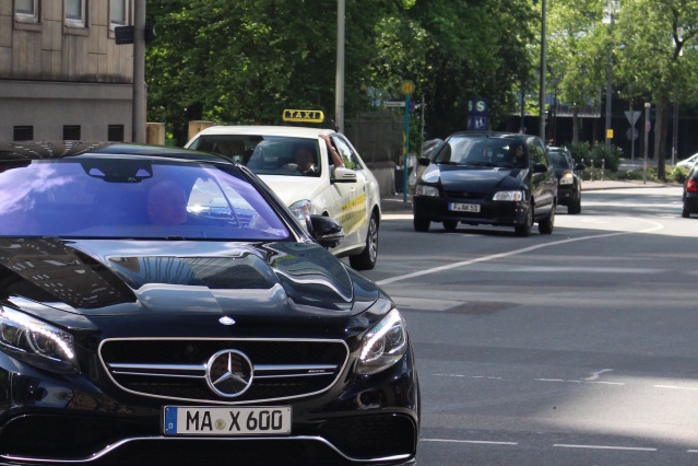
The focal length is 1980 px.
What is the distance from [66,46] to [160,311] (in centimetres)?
3677

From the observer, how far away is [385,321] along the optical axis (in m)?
8.37

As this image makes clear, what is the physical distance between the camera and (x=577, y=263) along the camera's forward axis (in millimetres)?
27251

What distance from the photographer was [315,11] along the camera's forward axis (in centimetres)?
4435

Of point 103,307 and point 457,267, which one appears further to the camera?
point 457,267

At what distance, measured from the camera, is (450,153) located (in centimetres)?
3506

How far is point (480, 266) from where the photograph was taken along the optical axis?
25.6m

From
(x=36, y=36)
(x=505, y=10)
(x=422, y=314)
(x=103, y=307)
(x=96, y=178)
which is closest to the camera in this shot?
(x=103, y=307)

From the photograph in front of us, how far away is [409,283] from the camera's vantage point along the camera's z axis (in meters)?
22.1

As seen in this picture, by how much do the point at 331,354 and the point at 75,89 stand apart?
36.7 meters

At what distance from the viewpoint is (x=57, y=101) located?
4332 cm

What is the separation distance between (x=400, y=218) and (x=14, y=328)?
33.9 meters

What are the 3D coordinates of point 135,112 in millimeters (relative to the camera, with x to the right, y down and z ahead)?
(-2949, -1673, 27331)

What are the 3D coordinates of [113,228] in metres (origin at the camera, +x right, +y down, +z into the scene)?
(-1.09, -0.02, 9.12)

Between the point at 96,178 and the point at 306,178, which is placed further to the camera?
the point at 306,178

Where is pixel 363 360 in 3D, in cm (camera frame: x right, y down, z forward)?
(6, 52, 814)

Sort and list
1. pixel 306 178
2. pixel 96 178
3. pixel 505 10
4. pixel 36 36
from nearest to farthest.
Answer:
pixel 96 178 → pixel 306 178 → pixel 36 36 → pixel 505 10

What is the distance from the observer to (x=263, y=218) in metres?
9.51

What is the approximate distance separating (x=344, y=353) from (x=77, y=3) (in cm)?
3795

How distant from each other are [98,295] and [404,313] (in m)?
10.5

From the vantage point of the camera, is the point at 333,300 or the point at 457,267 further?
the point at 457,267

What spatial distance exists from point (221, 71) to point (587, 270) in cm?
1879

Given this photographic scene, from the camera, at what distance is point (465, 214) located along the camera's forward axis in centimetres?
3388
